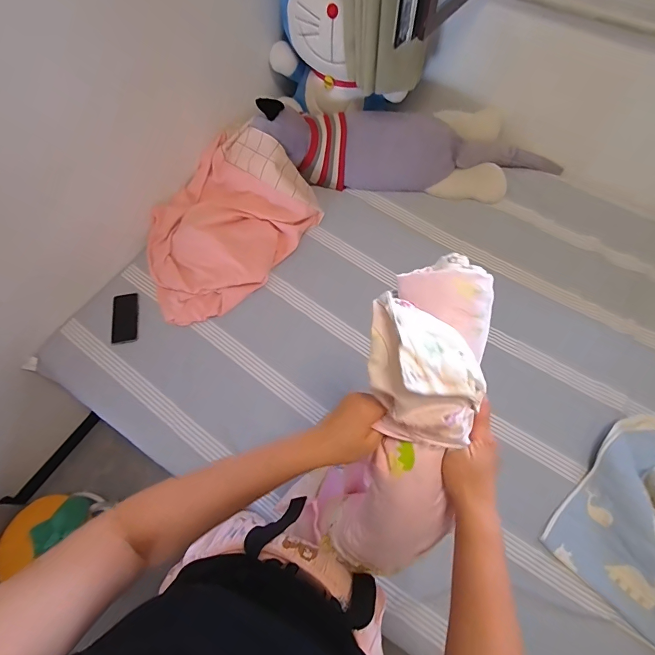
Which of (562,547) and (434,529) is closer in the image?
(434,529)

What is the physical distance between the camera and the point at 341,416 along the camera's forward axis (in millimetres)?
402

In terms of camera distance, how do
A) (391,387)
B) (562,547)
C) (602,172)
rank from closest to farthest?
(391,387)
(562,547)
(602,172)

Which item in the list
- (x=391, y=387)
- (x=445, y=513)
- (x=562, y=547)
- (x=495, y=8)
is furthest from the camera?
(x=495, y=8)

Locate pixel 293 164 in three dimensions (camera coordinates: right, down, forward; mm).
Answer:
(-110, -528, 1209)

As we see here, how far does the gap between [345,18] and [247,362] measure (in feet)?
3.29

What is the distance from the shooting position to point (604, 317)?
106.8 cm

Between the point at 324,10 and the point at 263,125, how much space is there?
34.0 cm

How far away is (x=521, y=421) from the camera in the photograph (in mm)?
1087

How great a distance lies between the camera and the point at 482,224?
1.27 m

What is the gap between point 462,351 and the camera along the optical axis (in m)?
0.35

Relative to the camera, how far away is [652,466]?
34.50 inches

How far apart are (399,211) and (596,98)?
0.63 m

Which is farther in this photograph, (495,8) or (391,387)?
(495,8)

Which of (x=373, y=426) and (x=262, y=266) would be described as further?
(x=262, y=266)

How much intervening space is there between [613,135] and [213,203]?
1.23m

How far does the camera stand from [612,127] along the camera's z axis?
1.10 m

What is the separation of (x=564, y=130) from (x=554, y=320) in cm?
59.5

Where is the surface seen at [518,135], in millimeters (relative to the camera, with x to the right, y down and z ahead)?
(626, -628, 1222)

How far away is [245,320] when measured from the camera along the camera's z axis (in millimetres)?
1126

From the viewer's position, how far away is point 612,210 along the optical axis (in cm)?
120.3

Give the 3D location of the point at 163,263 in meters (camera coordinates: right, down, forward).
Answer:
(-0.502, -0.195, 1.144)

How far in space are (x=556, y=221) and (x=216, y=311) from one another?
1.11 meters
